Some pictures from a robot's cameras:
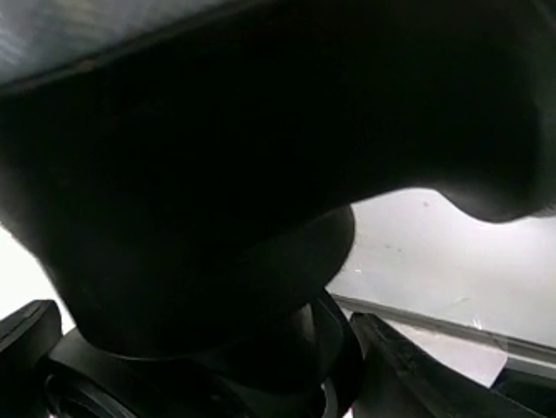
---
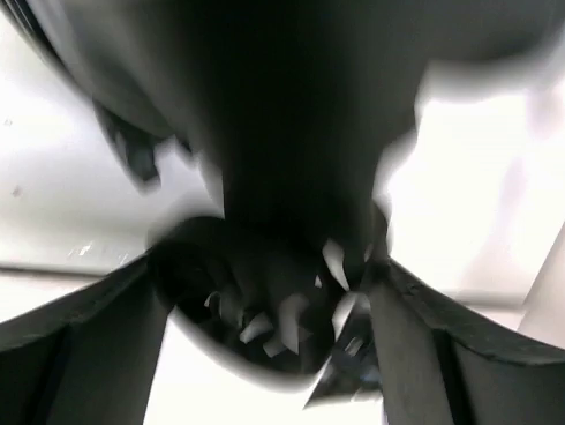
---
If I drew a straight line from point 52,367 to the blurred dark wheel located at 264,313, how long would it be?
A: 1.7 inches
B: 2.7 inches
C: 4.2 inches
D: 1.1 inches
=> B
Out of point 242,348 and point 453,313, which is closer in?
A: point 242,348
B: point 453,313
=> B
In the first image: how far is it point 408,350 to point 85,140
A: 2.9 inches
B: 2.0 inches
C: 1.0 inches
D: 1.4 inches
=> A
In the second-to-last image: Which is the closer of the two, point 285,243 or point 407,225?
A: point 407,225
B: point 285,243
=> B
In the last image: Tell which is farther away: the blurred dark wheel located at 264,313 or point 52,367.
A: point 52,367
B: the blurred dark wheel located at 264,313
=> B
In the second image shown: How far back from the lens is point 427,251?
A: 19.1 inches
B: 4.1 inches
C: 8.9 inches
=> A
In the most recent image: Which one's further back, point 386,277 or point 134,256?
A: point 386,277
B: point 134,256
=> B
